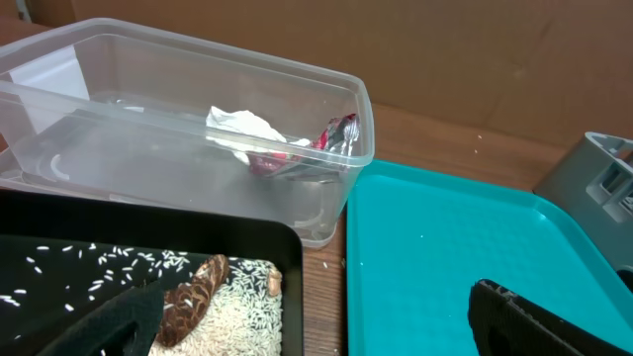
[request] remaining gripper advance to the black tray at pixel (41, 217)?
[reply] 5.1 in
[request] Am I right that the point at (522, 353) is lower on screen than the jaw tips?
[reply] yes
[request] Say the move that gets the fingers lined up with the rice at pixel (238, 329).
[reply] left: 2.2 in and down: 4.8 in
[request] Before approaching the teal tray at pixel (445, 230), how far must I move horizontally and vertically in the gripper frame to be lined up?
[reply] right: 5.7 in and down: 5.5 in
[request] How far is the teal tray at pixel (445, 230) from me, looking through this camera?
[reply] 14.3 in
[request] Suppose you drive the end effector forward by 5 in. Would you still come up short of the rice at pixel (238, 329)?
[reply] no
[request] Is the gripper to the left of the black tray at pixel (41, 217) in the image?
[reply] no
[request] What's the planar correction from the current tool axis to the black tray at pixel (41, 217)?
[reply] left: 8.2 in and down: 2.3 in
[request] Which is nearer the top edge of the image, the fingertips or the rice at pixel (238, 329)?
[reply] the fingertips
